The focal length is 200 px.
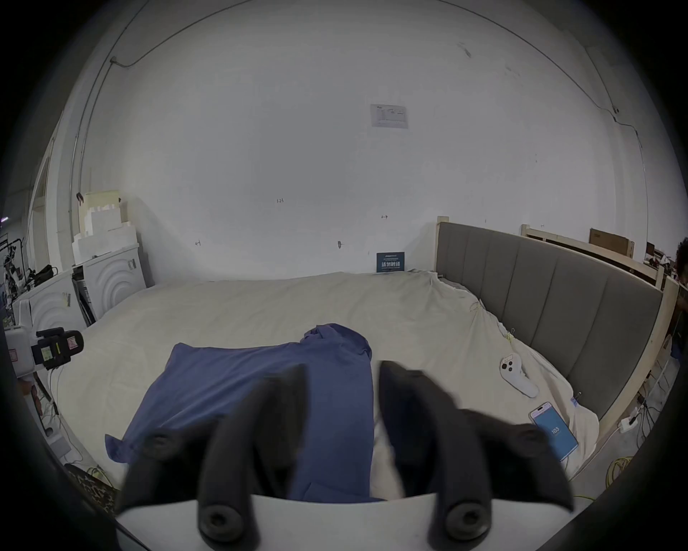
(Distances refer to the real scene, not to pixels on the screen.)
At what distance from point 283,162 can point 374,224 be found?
2.155 feet

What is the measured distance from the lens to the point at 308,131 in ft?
3.21

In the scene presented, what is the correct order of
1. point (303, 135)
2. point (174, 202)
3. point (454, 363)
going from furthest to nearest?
1. point (174, 202)
2. point (303, 135)
3. point (454, 363)

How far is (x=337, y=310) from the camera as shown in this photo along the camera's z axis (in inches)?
29.83

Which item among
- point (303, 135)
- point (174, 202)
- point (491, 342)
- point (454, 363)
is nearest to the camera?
point (454, 363)

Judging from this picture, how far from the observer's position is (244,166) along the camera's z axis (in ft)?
3.37

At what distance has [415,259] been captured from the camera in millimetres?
1229

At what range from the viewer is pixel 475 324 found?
551mm

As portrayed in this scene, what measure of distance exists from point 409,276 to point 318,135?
959 mm

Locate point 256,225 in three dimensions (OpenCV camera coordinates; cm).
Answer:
(-53.7, -30.8, 114.2)

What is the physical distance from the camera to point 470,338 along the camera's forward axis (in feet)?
1.64

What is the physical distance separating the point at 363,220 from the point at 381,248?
0.646 feet

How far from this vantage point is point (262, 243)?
1.18m

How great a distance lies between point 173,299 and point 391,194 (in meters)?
1.37

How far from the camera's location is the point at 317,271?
4.053 ft

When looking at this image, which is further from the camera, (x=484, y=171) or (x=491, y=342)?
(x=484, y=171)

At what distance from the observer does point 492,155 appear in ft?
3.30

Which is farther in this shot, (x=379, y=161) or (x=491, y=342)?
(x=379, y=161)

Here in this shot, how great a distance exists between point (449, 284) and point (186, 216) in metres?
1.66

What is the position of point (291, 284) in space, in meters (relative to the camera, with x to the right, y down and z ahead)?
(-0.277, 0.045, 1.054)

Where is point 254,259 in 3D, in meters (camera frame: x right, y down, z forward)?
(-0.566, -0.102, 1.204)

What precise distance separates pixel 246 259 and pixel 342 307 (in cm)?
78.3

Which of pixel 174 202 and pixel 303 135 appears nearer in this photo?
pixel 303 135
